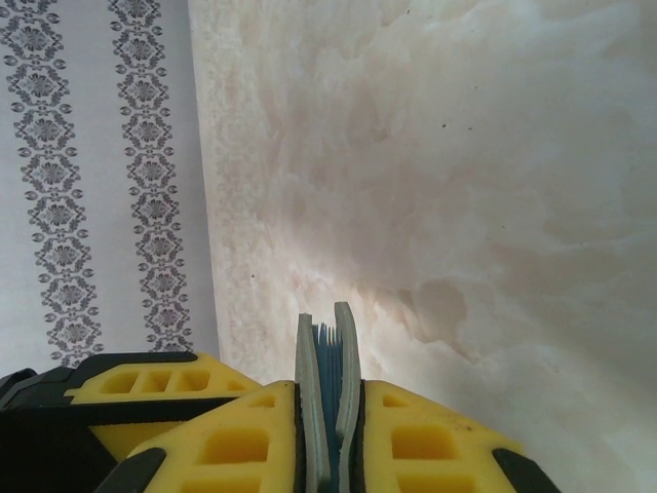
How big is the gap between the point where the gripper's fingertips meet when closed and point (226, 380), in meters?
0.051

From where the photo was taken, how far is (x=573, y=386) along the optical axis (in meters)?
0.105

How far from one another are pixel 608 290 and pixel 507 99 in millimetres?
58

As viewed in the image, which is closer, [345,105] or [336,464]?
[336,464]

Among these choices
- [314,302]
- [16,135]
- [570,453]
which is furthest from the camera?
[16,135]

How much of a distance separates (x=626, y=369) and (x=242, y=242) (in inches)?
14.51

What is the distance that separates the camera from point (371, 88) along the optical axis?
176 millimetres

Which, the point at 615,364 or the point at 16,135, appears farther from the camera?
the point at 16,135

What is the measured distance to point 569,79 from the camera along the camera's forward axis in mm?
97

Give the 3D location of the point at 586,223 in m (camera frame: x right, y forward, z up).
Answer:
(0.063, 0.098, 0.007)

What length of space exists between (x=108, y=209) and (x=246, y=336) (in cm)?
31.7

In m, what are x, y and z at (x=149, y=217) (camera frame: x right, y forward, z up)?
(-0.277, 0.622, 0.052)

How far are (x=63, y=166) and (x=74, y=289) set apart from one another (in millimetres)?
177

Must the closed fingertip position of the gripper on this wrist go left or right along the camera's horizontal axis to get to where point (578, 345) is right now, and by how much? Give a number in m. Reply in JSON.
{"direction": "right", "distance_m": 0.064}

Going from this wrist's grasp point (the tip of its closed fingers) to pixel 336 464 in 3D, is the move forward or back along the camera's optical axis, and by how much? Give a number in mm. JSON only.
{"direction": "back", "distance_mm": 17}

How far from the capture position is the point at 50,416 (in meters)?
0.119

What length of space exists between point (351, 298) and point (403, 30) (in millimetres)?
126

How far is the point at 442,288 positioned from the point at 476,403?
0.041 meters

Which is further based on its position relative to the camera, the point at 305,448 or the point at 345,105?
the point at 345,105

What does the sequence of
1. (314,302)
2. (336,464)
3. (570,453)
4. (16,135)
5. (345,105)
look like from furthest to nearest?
(16,135) → (314,302) → (345,105) → (570,453) → (336,464)

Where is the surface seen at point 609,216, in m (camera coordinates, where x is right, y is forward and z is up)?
(0.065, 0.093, 0.008)

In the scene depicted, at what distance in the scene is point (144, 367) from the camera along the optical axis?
0.136 meters

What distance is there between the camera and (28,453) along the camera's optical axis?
0.121 m

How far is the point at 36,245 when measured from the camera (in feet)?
1.854

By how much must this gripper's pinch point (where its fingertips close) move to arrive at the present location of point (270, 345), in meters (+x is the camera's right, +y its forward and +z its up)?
(-0.054, 0.276, -0.051)

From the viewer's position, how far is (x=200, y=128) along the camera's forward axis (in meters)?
0.580

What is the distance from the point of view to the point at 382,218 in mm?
179
